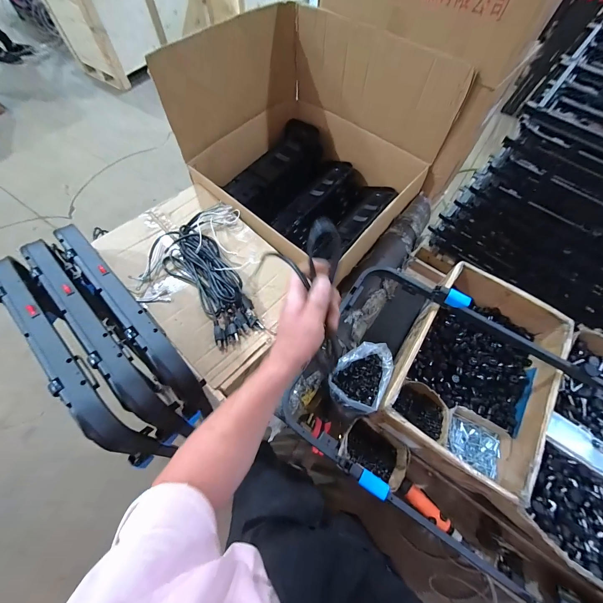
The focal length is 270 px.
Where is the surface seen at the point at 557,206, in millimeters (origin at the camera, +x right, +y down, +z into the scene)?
(1172, -433, 1254)

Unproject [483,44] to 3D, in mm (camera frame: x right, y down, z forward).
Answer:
(414, -586, 624)

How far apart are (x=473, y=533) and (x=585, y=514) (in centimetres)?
26.4

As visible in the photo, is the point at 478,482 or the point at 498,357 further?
the point at 498,357

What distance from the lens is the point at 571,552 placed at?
62.9cm

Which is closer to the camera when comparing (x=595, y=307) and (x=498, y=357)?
(x=498, y=357)

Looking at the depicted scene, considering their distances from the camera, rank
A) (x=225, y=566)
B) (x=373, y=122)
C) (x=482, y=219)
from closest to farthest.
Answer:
(x=225, y=566)
(x=373, y=122)
(x=482, y=219)

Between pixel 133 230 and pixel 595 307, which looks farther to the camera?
pixel 595 307

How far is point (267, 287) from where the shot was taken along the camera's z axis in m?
0.70

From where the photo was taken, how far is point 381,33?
0.74 meters

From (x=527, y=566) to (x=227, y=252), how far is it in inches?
44.32

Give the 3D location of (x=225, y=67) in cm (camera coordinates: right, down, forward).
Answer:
(-21.7, -66.6, 78.0)

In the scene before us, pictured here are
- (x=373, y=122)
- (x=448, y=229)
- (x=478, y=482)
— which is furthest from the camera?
(x=448, y=229)

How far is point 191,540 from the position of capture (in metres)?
0.27

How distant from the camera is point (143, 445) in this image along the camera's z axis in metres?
0.56

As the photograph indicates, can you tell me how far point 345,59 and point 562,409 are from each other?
4.025 feet

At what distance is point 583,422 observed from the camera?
78.7 cm

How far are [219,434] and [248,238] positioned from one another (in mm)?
541

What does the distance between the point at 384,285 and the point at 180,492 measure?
65.8 cm

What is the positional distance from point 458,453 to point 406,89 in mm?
1017

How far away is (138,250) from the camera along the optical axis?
2.451 ft

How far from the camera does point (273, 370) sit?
1.248 ft

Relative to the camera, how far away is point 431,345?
0.84 metres
